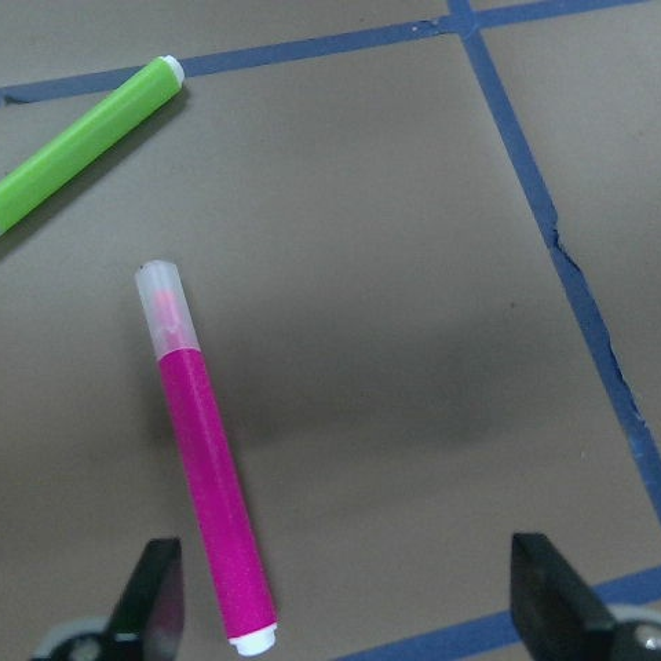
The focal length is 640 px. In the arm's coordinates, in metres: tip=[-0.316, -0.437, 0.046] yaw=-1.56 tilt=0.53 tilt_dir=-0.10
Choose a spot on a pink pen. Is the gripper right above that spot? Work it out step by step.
Pink pen: at (221, 512)
Spot straight below the gripper: (324, 573)
Offset right in the picture ≈ -0.033 m
Offset up in the picture ≈ 0.017 m
Picture right, in the arm's axes = (cos(yaw), sin(yaw)) = (cos(-1.56), sin(-1.56)) = (0.011, -1.000)
Picture up, in the arm's axes = (-sin(yaw), cos(yaw)) = (1.000, 0.011)
Move = offset right × picture right + offset up × picture up = -0.033 × (0.011, -1.000) + 0.017 × (1.000, 0.011) = (0.017, 0.033) m
Target = tip + move = (-0.316, -0.437) + (0.017, 0.033) = (-0.299, -0.404) m
Length of the move = √(0.017² + 0.033²) = 0.037 m
Lined up (within 0.02 m)? 0.037 ≥ 0.02, so no
